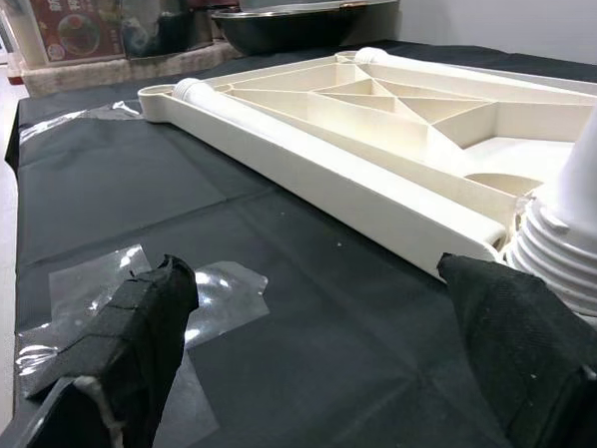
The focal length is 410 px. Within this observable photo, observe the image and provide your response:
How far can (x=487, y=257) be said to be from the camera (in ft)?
0.605

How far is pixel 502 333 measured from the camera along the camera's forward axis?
78mm

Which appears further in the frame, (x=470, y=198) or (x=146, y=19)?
(x=146, y=19)

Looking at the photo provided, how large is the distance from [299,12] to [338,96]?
475 millimetres

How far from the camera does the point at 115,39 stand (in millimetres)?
988

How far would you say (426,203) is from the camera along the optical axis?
22.1cm

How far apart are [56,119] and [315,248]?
461 millimetres

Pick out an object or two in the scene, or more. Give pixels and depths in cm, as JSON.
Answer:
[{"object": "threaded collar", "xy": [561, 270], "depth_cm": 14.9}]

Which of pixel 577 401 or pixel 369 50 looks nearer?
pixel 577 401

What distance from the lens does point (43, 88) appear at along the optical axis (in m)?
0.929

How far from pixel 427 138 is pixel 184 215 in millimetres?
206

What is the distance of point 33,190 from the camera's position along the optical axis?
13.83 inches

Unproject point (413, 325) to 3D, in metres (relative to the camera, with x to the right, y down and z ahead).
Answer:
(0.054, 0.048, 0.192)

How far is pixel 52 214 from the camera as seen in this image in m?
0.310

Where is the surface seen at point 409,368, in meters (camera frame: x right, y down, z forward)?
(0.046, 0.060, 0.171)

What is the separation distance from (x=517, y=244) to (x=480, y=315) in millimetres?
100

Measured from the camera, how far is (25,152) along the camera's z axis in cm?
43.9

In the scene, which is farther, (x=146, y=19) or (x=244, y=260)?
(x=146, y=19)
